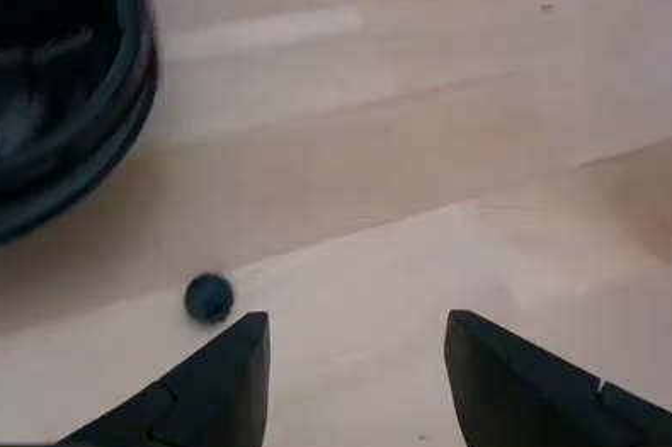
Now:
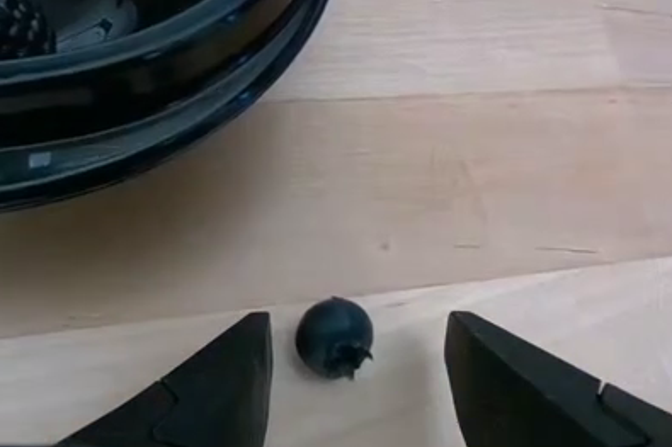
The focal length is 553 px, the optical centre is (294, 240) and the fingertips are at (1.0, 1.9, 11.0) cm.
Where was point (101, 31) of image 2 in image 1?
[20, 118]
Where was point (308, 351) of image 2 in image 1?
[193, 309]
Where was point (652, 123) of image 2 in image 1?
[422, 116]
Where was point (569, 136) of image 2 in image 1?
[363, 136]
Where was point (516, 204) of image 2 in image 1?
[329, 190]
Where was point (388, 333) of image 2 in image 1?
[247, 292]
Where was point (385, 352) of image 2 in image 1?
[247, 303]
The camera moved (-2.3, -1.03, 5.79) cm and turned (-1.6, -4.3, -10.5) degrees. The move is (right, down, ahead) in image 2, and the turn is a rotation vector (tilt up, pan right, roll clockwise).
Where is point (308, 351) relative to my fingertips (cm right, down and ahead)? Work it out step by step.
Same point in image 1: (193, 309)
Lens distortion: small
With the camera's turn undone = (193, 309) rotated by (1.6, 4.3, 10.5) degrees = (226, 277)
Parallax in x = 226 - 308 = -82 px
Pixels from centre = 226 - 294 = -68 px
Depth = (focal length × move right - pixels from centre × move ahead) / parallax = (553 × (-2.3) - (-68) × 5.79) / (-82) = (-1271.9 - (-393.72)) / (-82) = -878.18 / (-82) = 10.7 cm
Right of the camera = (x - centre x) × depth / focal length = (308 - 294) × 10.7 / 553 = 0.3 cm
Down from the camera = (y - centre y) × depth / focal length = (351 - 240) × 10.7 / 553 = 2.1 cm
Offset = (right, down, depth) - fingertips = (0.3, 2.1, 10.7) - (1.0, 1.9, 11.0) = (-0.7, 0.2, -0.3) cm
Would the fingertips close on that exact spot? yes
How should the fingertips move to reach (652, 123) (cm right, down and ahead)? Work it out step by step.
Same point in image 1: (422, 116)
Lens distortion: small
With the camera's turn undone = (422, 116) rotated by (1.6, 4.3, 10.5) degrees = (490, 127)
Parallax in x = 490 - 652 = -162 px
Pixels from centre = 490 - 294 = 196 px
Depth = (focal length × move right - pixels from centre × move ahead) / parallax = (553 × (-2.3) - 196 × 5.79) / (-162) = (-1271.9 - 1134.84) / (-162) = -2406.74 / (-162) = 14.9 cm
Right of the camera = (x - centre x) × depth / focal length = (652 - 294) × 14.9 / 553 = 9.6 cm
Down from the camera = (y - centre y) × depth / focal length = (123 - 240) × 14.9 / 553 = -3.2 cm
Offset = (right, down, depth) - fingertips = (9.6, -3.2, 14.9) - (1.0, 1.9, 11.0) = (8.6, -5.1, 3.9) cm
Would the fingertips close on that exact spot? no
